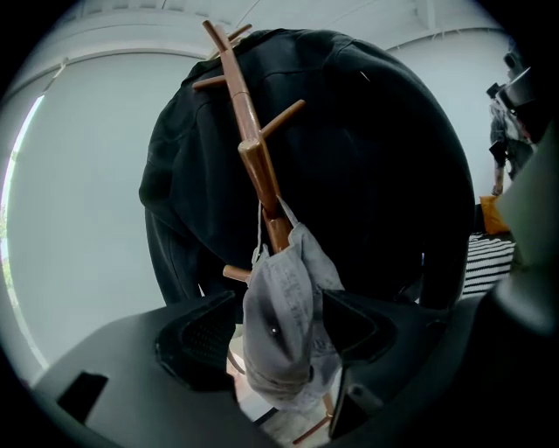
Find a coat stand. Give the pixel, then the depth in cm.
Answer: (258, 166), 11.1cm
Need the farther of point (191, 136) and point (260, 197) from the camera.
Answer: Point (191, 136)
Of point (257, 131) and point (194, 175), is the latter farther from the camera?
Answer: Yep
